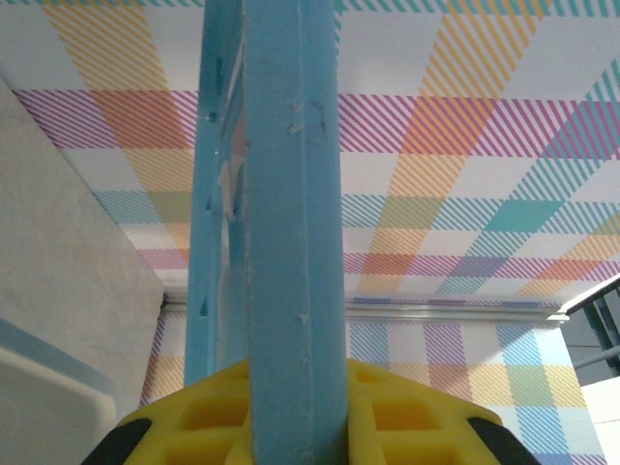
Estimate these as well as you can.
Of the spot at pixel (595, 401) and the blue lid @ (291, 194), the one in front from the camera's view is the blue lid @ (291, 194).
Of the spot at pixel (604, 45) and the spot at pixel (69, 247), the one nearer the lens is the spot at pixel (604, 45).
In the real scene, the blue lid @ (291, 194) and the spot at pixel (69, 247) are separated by 538 mm, point to point.
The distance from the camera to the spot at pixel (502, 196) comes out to 544 mm.
